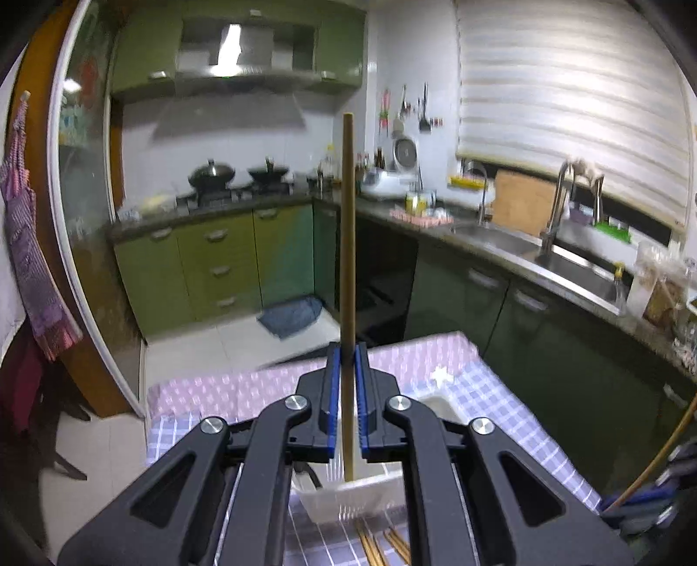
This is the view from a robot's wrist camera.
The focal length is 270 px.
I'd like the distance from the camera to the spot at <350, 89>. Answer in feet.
Roughly 6 feet from the viewpoint.
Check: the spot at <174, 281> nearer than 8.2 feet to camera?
Yes.
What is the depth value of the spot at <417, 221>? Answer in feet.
Around 4 feet.
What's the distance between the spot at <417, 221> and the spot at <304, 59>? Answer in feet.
About 5 feet apart.
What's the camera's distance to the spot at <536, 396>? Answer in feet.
It's 2 feet away.
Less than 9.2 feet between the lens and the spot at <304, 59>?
Yes.
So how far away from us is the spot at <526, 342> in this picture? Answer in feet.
2 feet from the camera.
